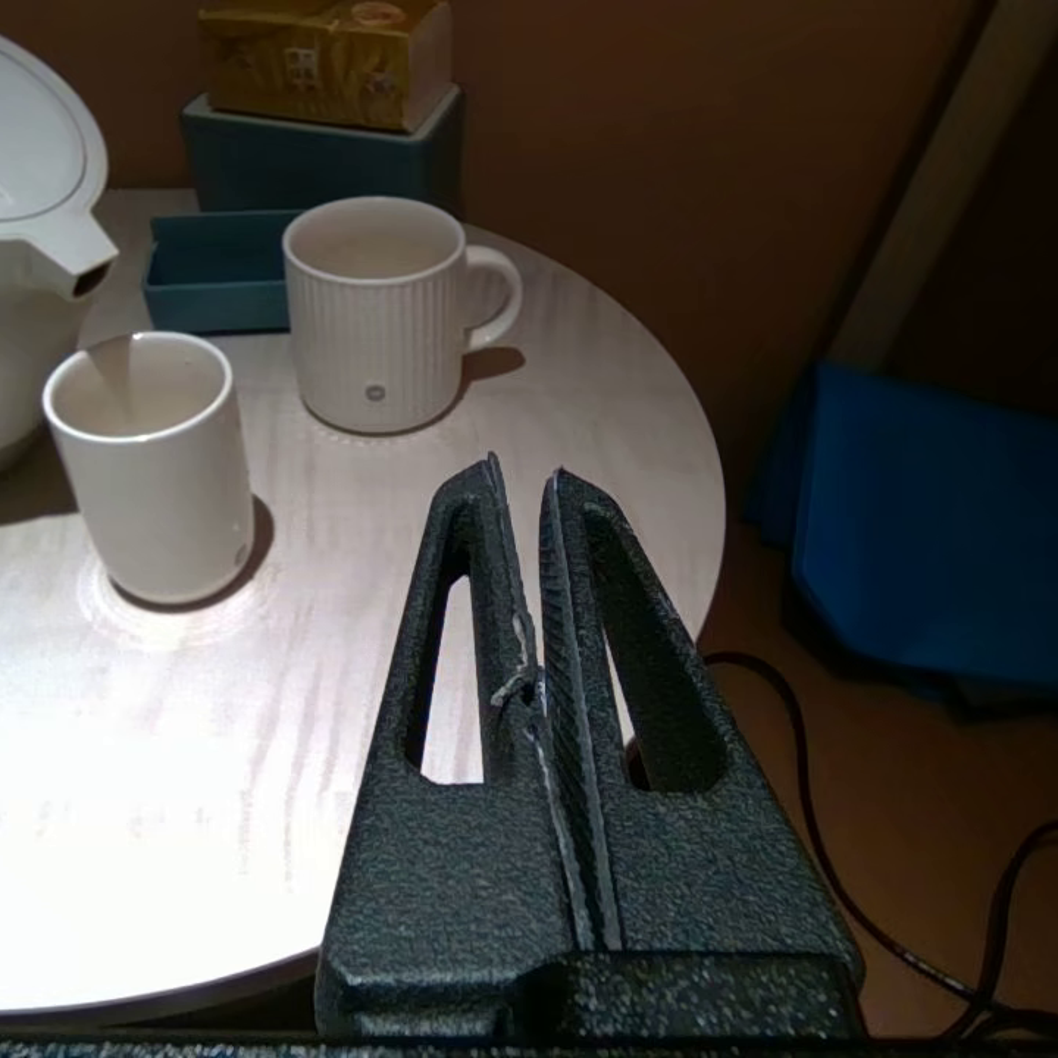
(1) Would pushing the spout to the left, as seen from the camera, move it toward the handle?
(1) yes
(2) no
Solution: (2) no
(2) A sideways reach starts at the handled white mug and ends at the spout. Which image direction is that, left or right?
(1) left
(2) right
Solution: (1) left
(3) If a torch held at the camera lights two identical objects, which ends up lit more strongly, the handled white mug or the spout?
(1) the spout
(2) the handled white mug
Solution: (1) the spout
